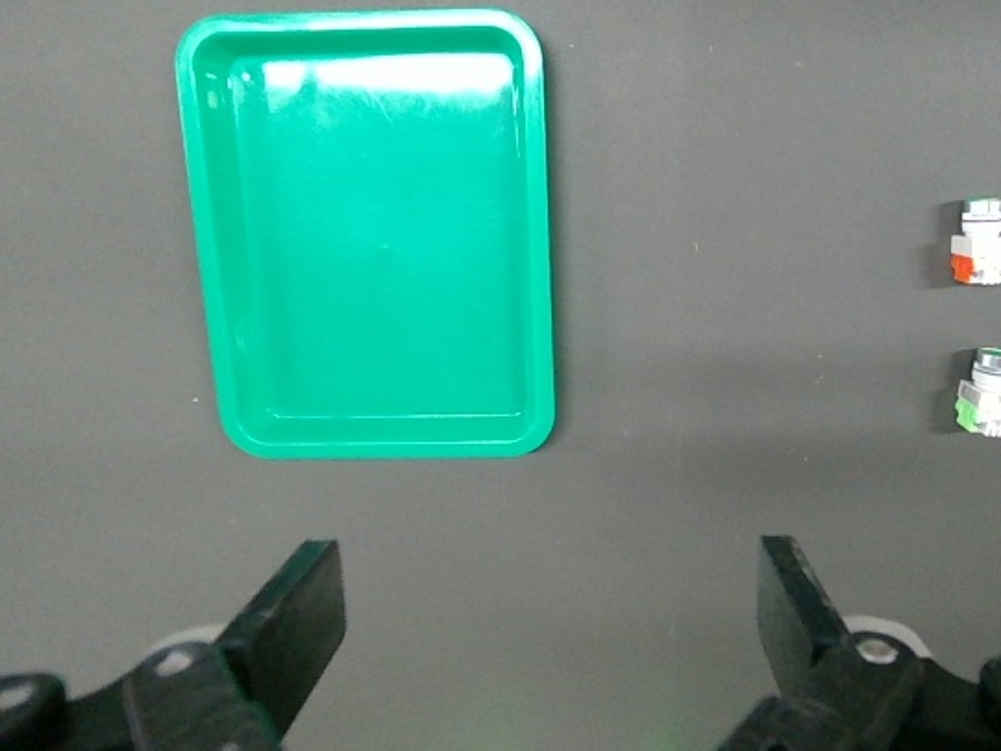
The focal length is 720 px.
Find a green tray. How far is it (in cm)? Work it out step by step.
Pixel: (367, 148)
Endpoints: (357, 13), (373, 456)
Size in pixels = sqrt((373 - 357)**2 + (456 - 13)**2) = 443 px
Actual size ~ 33.3 cm
Distance from the camera = focal length * actual size / size in pixels = 720 * 33.3 / 443 = 54.1 cm
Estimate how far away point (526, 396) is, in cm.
57.6
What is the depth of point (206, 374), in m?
0.58
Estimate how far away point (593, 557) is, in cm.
60.8
